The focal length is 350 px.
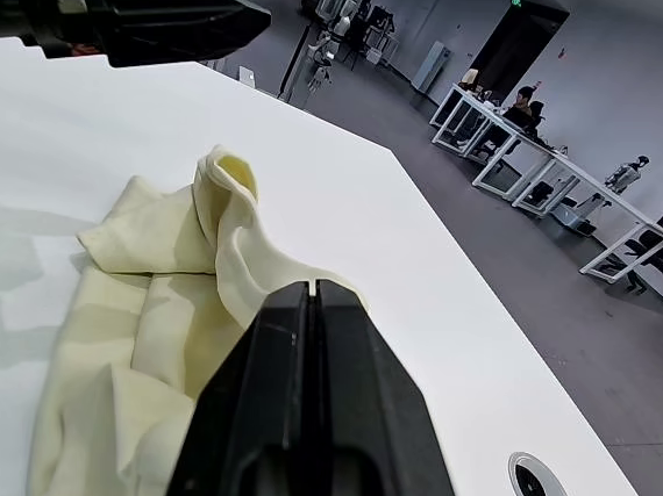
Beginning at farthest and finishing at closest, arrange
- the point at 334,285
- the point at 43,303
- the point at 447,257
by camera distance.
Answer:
the point at 447,257, the point at 43,303, the point at 334,285

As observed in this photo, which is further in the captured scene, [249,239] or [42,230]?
[42,230]

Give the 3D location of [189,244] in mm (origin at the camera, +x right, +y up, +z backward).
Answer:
(-93, 2, -227)

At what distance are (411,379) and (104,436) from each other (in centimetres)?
14.9

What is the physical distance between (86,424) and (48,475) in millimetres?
22

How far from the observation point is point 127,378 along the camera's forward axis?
160 mm

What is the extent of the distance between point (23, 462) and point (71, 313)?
0.261ft

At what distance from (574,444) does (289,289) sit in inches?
15.13

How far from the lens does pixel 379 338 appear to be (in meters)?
0.07

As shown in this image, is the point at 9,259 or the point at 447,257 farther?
the point at 447,257

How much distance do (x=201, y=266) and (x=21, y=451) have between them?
0.417ft

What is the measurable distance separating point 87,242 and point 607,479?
0.47m

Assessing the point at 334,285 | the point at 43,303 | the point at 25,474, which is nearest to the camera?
the point at 334,285

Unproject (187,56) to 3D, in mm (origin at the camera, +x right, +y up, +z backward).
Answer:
(-70, 93, -175)

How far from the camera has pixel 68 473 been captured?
133 millimetres

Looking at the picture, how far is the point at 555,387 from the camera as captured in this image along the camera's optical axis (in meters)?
0.40

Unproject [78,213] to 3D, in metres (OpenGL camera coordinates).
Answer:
(-0.189, 0.026, -0.258)

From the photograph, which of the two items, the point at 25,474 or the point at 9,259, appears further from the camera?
the point at 9,259

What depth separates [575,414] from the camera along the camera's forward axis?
0.38 m

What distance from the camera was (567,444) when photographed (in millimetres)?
331

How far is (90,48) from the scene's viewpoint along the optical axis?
16.6cm

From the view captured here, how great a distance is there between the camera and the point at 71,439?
0.14m

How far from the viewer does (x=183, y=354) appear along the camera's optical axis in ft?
0.63
